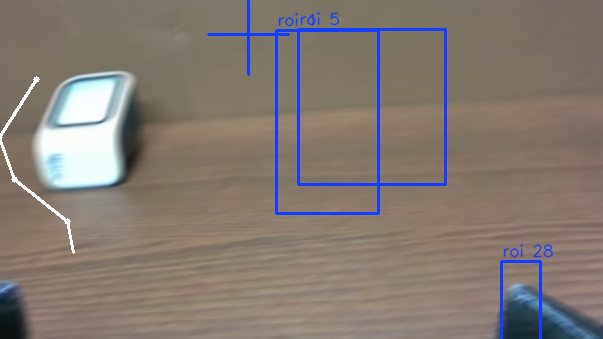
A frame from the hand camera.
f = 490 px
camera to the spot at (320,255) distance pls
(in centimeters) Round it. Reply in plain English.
The camera depth at the spot at (320,255) is 39 centimeters.
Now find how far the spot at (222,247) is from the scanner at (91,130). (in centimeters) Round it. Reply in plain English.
The direct distance between the scanner at (91,130) and the spot at (222,247) works out to 20 centimeters.
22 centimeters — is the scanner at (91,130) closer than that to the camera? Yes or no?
no
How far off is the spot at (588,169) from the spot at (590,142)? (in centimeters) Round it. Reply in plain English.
A string stretched from the spot at (590,142) to the spot at (588,169) would measure 5 centimeters.
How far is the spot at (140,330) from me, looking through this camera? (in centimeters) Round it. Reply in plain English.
The camera depth at the spot at (140,330) is 34 centimeters.
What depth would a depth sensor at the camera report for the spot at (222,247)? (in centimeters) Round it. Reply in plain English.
The distance between the lens and the spot at (222,247) is 41 centimeters.
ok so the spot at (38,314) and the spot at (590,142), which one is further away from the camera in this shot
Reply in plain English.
Measured from the camera, the farther of the spot at (38,314) and the spot at (590,142) is the spot at (590,142).
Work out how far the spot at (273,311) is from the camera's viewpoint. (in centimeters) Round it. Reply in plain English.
The camera depth at the spot at (273,311) is 35 centimeters.
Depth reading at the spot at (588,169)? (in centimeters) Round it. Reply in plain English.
The depth of the spot at (588,169) is 47 centimeters.
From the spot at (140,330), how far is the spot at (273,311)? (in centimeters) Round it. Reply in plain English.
The distance separating the spot at (140,330) and the spot at (273,311) is roughly 9 centimeters.
